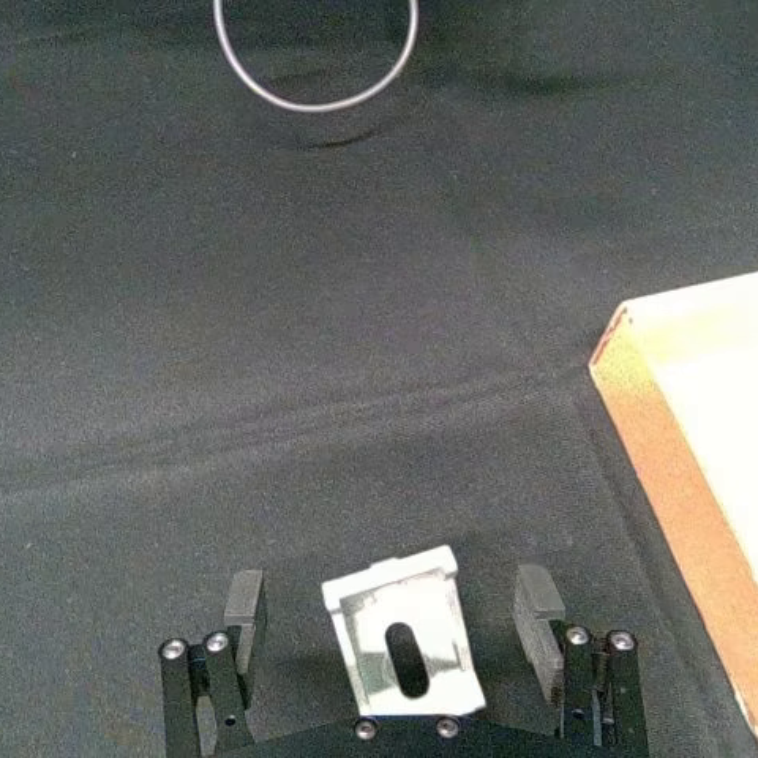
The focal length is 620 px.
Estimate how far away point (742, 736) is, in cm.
17.3
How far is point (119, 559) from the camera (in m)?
0.205
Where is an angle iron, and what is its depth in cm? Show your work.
Position in the image: (403, 646)
Endpoints: (343, 654), (465, 628)
Apparent span = sqrt((465 - 343)^2 + (654 - 628)^2) = 125 px
True span: about 3.5 cm
Depth = focal length * true span / apparent span = 620 * 3.5 / 125 = 17.4 cm
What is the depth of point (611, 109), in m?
0.297
